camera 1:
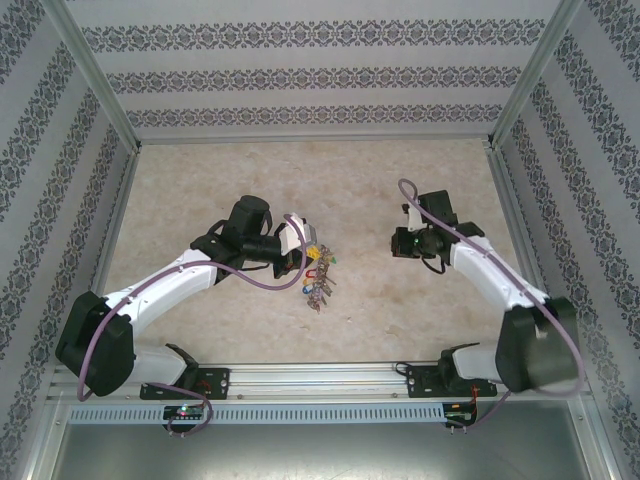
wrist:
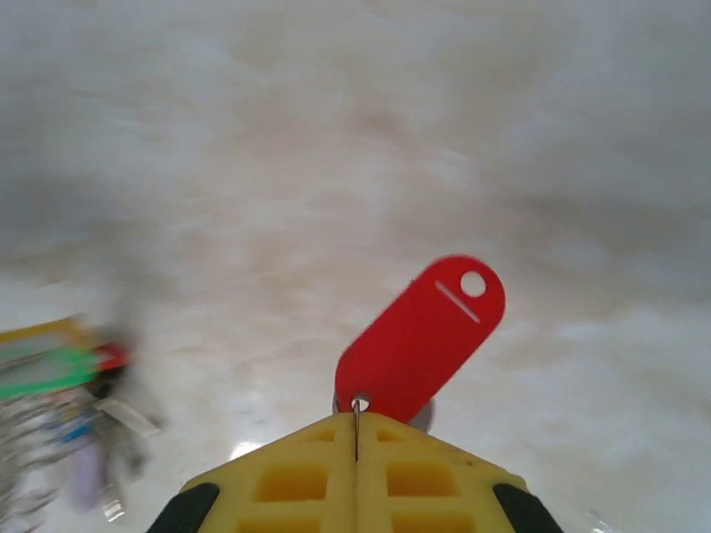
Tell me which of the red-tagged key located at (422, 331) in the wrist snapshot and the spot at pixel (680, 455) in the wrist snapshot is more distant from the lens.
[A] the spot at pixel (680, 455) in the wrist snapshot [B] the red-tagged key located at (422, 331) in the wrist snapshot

[A]

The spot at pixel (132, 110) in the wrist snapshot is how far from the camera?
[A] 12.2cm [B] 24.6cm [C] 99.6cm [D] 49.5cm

[B]

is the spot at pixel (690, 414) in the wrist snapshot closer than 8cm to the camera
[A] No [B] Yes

[A]

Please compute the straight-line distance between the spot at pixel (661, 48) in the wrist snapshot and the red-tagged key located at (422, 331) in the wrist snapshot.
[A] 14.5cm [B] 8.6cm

[A]

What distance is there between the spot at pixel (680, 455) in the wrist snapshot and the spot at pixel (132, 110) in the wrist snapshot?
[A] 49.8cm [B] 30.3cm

[B]

